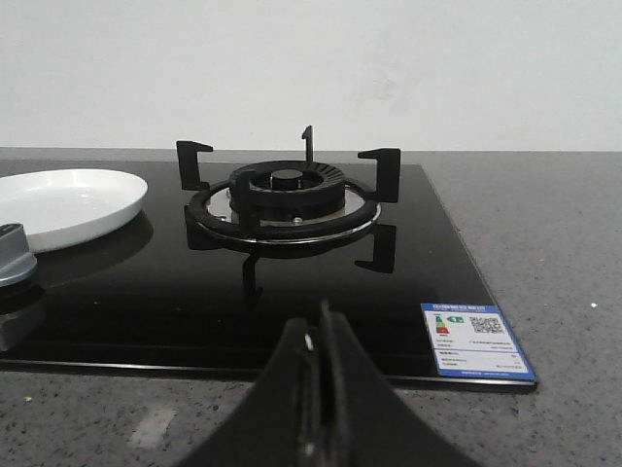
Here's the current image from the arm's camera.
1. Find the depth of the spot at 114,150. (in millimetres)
about 723 mm
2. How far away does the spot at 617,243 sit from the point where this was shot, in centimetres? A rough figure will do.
about 40 cm
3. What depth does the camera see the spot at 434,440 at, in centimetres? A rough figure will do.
about 6 cm
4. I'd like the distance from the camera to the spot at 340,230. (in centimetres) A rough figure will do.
about 40 cm
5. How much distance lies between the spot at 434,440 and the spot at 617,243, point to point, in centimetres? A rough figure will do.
about 41 cm
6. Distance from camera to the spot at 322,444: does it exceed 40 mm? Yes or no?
yes
